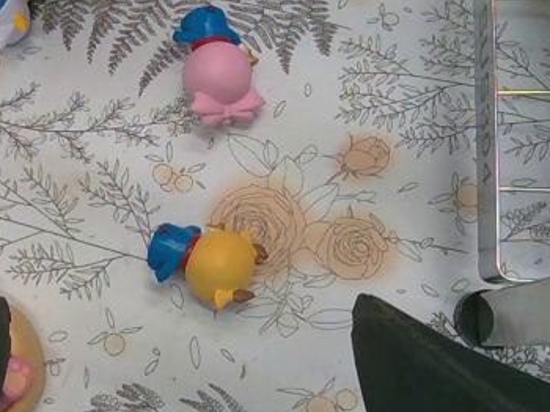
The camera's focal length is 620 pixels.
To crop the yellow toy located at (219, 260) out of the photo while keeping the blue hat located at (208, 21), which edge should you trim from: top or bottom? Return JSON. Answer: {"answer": "bottom"}
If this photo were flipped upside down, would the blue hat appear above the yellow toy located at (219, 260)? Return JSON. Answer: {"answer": "no"}
